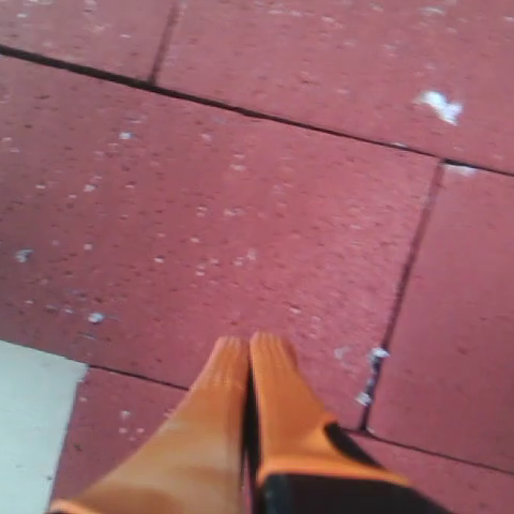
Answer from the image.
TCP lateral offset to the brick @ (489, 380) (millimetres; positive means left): -98
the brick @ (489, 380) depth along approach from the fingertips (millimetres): 81
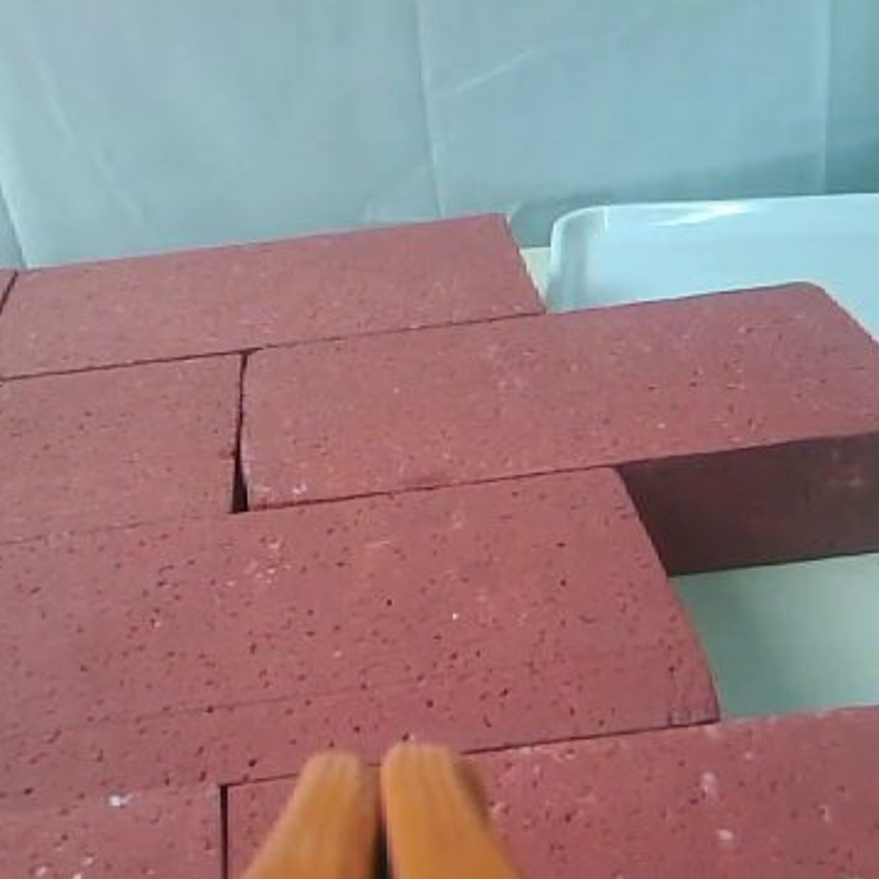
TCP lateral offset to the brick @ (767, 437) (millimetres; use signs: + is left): -128
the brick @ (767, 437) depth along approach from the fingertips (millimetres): 280
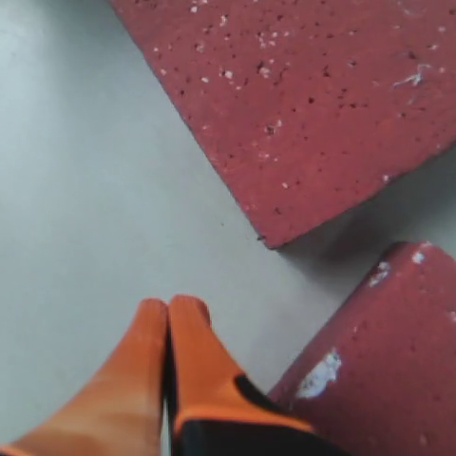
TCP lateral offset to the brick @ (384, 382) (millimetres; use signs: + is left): -62
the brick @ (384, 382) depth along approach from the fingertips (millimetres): 9
